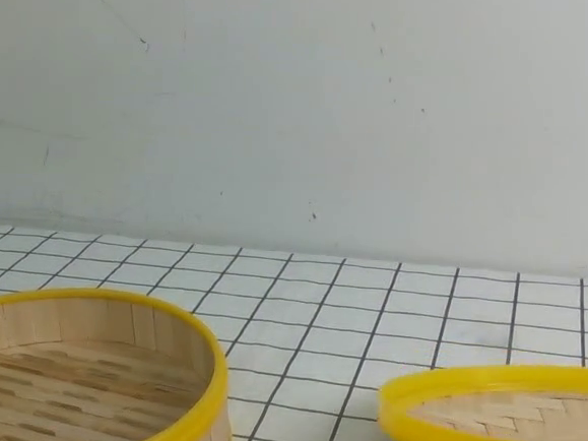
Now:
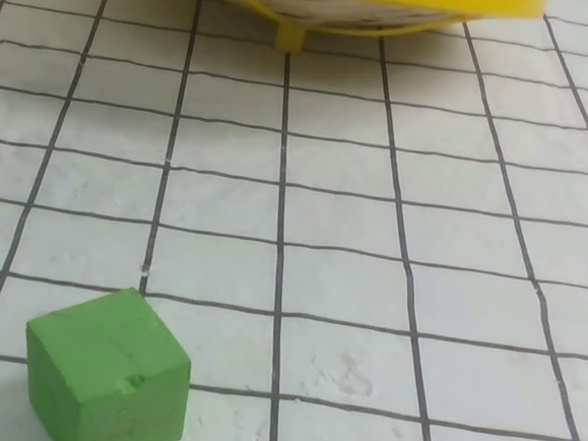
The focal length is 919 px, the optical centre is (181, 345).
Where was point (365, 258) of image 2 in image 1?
out of view
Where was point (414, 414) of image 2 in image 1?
out of view
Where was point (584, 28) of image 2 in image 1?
out of view
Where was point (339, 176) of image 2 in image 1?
out of view
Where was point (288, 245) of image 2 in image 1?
out of view
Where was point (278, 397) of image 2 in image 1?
out of view
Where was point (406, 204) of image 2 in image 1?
out of view
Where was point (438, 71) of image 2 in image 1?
out of view
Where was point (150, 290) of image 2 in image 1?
out of view
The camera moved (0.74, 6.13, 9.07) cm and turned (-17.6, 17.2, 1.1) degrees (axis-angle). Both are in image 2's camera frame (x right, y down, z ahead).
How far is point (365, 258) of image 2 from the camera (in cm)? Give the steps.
In image 1: out of view, so can't triangulate
Depth: about 34.4 cm
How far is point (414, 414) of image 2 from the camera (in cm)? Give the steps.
In image 1: out of view, so can't triangulate
Depth: about 29.1 cm
